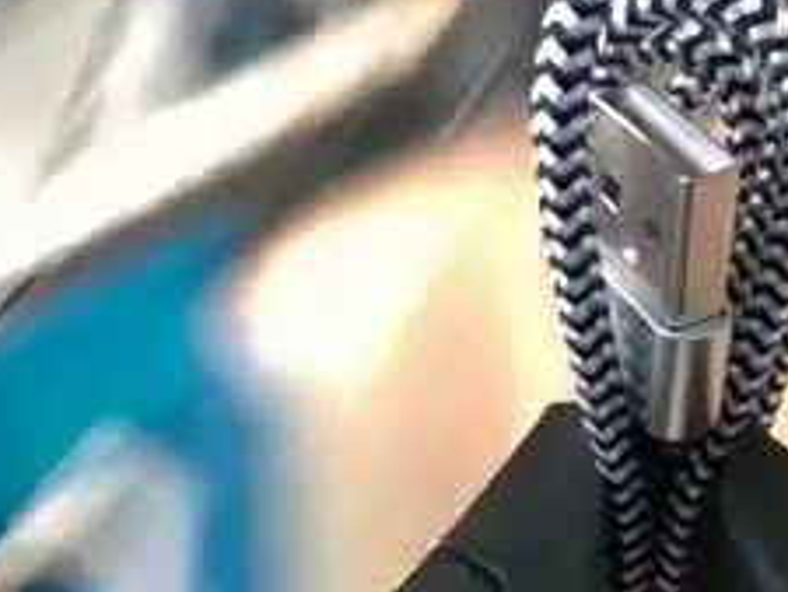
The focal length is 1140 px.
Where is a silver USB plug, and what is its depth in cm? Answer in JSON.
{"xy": [667, 180], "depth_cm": 7.7}
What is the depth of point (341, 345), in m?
0.501
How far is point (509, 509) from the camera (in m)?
0.082
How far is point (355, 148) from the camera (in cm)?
61.1
